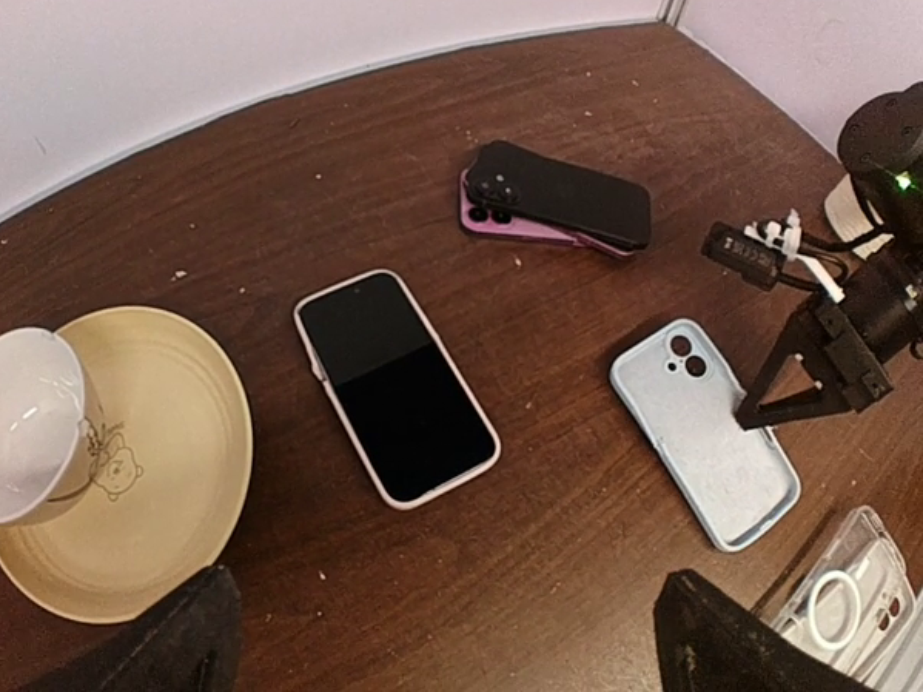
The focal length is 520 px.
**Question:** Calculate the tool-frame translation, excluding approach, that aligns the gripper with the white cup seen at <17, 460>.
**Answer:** left 26.9 centimetres; down 8.3 centimetres

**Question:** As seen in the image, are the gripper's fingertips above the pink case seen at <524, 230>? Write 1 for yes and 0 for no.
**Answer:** 0

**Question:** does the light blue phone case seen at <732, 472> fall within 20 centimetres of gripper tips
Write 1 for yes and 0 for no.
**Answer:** 0

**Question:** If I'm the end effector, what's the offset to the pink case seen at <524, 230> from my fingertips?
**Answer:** right 5.7 centimetres; up 0.3 centimetres; forward 32.1 centimetres

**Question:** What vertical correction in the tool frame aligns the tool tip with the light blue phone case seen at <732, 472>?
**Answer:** down 12.0 centimetres

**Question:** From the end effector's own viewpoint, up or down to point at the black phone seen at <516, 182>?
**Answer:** up

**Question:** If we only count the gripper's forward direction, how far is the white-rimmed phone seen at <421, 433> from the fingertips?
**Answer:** about 18.4 centimetres

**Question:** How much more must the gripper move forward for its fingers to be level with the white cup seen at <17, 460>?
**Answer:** about 12.5 centimetres

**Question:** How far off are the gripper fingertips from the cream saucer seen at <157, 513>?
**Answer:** about 24.3 centimetres

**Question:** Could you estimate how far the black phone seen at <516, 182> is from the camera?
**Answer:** about 38.9 centimetres

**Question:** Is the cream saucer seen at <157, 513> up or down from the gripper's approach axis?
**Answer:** down

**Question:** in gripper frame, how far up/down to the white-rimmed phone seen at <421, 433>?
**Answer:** down 8.5 centimetres

